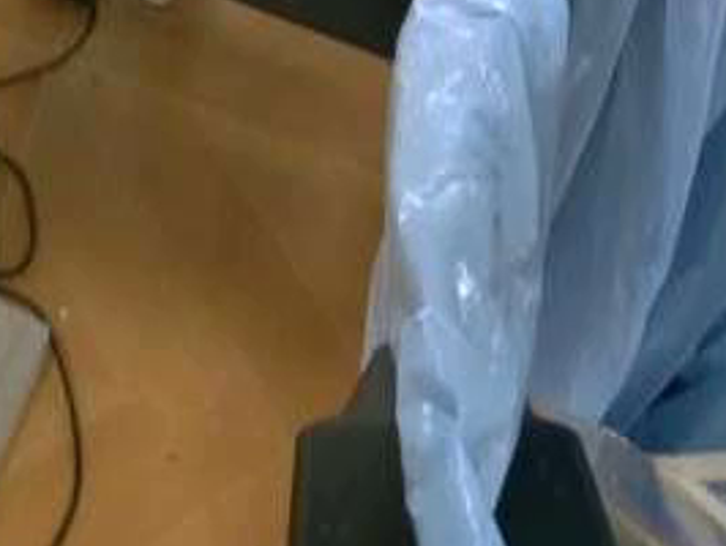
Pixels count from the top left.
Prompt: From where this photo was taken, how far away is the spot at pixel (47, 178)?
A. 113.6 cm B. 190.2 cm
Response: A.

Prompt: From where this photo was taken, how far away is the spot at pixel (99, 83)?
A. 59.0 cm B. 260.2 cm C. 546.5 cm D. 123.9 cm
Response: D.

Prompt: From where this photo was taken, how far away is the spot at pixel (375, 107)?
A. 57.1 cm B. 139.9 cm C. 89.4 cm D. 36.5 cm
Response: B.

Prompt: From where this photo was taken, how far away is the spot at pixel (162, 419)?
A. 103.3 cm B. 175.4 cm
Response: A.

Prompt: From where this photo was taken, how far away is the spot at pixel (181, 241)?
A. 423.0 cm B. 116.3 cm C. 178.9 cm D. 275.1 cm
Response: B.

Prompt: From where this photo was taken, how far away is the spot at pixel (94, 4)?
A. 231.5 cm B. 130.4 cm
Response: B.

